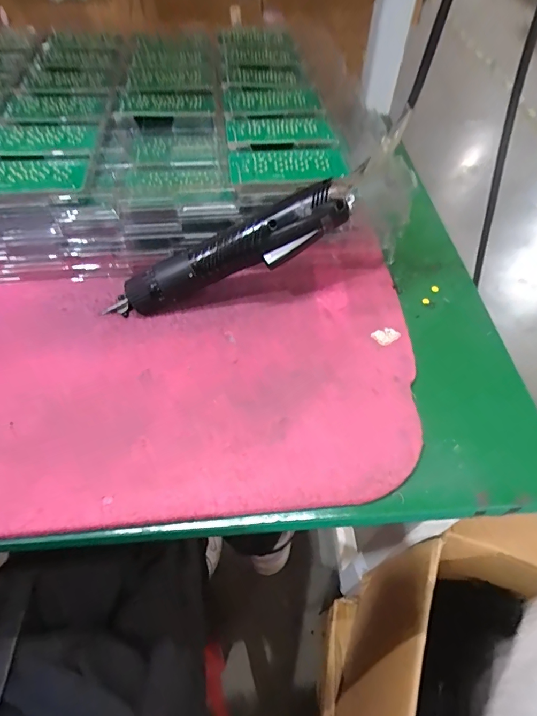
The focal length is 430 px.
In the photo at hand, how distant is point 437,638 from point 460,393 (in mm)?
456

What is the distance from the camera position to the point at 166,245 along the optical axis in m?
0.388

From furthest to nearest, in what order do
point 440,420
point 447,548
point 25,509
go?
point 447,548 > point 440,420 > point 25,509

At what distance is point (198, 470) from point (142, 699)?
236 millimetres

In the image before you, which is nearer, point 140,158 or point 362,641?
point 140,158

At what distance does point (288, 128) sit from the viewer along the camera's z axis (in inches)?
16.89

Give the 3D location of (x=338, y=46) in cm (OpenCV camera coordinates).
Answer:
(18.6, -82.3, 114.6)

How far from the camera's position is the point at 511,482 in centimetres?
30.7

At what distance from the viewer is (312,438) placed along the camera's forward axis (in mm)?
317

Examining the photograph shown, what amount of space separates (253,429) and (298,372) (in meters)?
0.060

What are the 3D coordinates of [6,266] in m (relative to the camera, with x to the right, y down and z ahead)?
(-0.240, -0.083, 0.396)

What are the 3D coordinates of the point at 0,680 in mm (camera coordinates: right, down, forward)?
(-222, 267, 358)

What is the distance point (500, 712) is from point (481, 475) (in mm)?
244

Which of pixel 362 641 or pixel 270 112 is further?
pixel 362 641

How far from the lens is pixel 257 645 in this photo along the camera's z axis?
0.935 m

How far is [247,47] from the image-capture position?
54.6cm

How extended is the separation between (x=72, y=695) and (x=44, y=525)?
0.664 feet

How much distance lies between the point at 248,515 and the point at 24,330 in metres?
0.257

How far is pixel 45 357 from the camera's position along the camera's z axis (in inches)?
14.26

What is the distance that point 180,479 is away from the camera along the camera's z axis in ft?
0.989

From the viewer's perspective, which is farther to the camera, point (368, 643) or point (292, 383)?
point (368, 643)

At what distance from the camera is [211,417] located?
0.335 m

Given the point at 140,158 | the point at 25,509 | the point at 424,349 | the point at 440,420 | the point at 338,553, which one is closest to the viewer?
the point at 25,509
